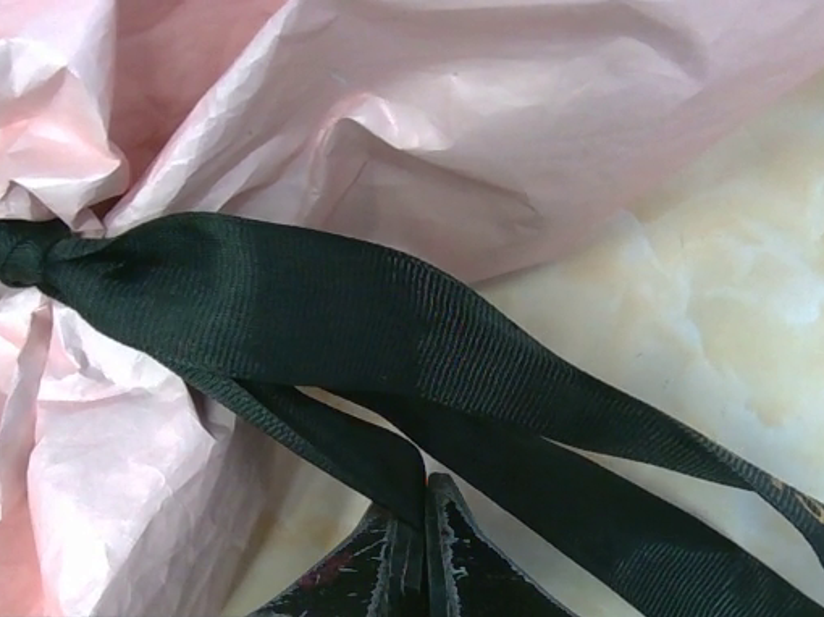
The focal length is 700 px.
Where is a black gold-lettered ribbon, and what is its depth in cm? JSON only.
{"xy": [272, 307], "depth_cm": 11.1}
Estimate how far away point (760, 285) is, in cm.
16.7
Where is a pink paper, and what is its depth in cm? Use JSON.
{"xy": [5, 477], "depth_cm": 11.5}
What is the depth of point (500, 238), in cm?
14.9
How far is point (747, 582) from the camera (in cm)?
14.4
